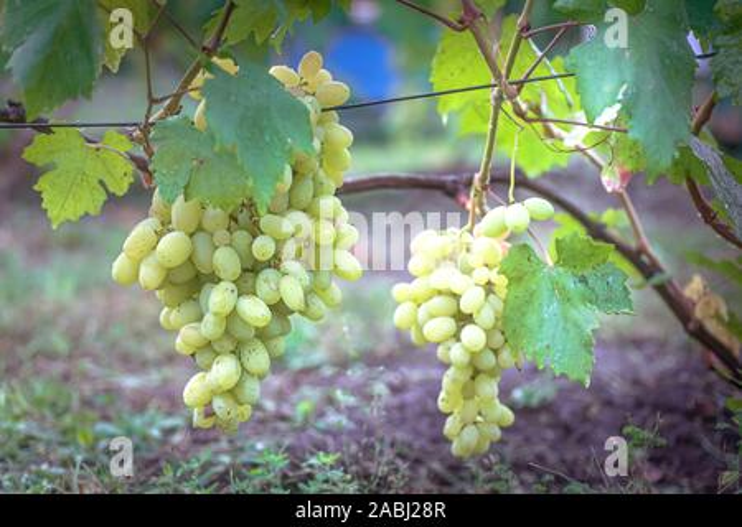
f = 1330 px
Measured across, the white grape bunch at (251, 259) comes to 140 millimetres.
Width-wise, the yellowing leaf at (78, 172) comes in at 69 millimetres.
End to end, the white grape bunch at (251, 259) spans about 242 millimetres.
